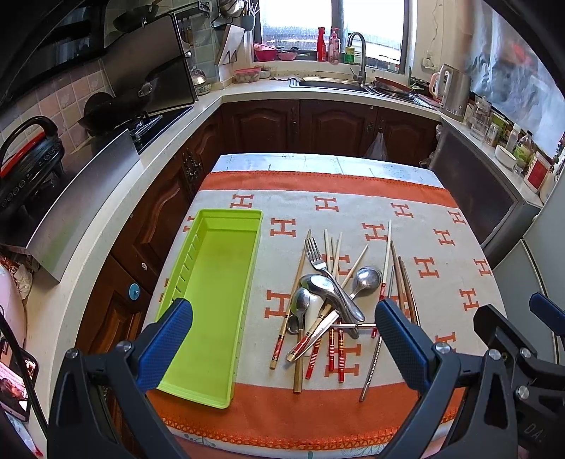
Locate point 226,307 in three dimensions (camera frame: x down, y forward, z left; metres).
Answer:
(0.099, 0.298, 0.079)

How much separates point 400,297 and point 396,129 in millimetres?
926

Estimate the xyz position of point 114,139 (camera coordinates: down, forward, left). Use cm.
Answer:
(-21.3, 32.2, 35.4)

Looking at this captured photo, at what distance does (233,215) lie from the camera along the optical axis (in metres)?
0.37

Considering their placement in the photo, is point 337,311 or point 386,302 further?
point 337,311

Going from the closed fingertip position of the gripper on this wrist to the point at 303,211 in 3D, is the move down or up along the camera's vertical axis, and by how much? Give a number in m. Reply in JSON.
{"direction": "up", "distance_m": 0.090}

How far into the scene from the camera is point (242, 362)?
0.812 feet

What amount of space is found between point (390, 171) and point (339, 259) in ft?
1.17

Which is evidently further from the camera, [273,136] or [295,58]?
[295,58]

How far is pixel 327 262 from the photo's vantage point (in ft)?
1.13

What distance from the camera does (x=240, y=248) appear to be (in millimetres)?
366

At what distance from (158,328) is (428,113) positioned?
1225 millimetres

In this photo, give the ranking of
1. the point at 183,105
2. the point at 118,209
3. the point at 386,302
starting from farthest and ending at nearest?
1. the point at 183,105
2. the point at 118,209
3. the point at 386,302

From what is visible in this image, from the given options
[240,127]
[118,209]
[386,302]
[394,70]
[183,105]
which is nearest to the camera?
[386,302]

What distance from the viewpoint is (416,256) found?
346mm

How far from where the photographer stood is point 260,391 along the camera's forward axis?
8.76 inches

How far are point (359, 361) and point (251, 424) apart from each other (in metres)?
0.16

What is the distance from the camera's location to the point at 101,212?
0.31 metres

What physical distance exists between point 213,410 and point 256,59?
163.5 centimetres

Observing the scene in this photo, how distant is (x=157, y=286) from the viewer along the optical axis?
32.1 cm

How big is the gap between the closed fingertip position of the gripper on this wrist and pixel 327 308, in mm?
172

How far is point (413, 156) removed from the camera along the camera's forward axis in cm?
94.6

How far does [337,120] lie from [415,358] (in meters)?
1.02

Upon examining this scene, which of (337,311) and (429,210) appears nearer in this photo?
(337,311)

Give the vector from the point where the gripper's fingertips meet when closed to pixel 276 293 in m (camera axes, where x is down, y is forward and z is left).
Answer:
(0.045, 0.183, 0.006)

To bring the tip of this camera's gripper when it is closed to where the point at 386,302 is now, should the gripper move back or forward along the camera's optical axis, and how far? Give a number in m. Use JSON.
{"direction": "back", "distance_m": 0.031}

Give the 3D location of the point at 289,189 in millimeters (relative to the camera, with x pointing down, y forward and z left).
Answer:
(-110, 468, -19)
